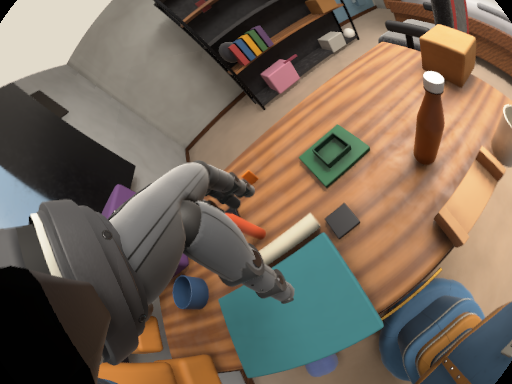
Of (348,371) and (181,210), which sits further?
(348,371)

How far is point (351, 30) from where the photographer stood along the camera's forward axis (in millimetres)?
1650

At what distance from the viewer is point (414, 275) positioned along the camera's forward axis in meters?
0.20

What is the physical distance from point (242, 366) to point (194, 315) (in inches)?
8.34

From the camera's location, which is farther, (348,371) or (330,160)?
(348,371)

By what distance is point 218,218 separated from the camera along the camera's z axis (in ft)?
0.29

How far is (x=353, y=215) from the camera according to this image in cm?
29.7

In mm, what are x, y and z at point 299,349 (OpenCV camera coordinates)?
(73, 265, 226)

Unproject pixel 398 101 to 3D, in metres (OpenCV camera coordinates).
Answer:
(0.353, -0.224, 0.323)

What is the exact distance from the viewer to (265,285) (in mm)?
112

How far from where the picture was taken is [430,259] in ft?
0.61

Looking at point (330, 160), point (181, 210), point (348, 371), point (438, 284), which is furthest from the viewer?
point (348, 371)

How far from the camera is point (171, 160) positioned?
2.35 m

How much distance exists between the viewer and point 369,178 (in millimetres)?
313

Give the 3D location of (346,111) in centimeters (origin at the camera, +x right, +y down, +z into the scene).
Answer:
(23.5, -20.9, 40.9)

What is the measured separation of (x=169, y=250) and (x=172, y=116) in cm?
303.6

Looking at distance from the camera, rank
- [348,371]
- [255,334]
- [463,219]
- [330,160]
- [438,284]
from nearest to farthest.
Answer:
[463,219] < [255,334] < [330,160] < [438,284] < [348,371]

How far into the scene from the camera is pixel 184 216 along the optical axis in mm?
80

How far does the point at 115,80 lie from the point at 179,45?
1050 mm

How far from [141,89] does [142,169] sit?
1391 mm

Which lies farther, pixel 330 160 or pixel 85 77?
pixel 85 77

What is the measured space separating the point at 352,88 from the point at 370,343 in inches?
48.64

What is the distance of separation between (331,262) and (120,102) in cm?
312.3
